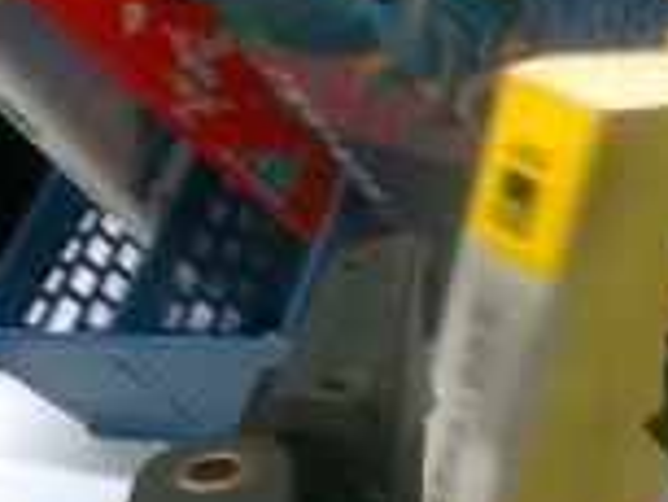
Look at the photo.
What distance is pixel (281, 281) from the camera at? ~18.2 inches
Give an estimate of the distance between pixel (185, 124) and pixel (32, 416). ~8.4 inches
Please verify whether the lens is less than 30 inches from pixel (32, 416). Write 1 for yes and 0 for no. 1
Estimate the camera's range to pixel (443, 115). ~14.0 inches
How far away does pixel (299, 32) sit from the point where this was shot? ~12.1 inches
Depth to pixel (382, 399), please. ~3.0 inches
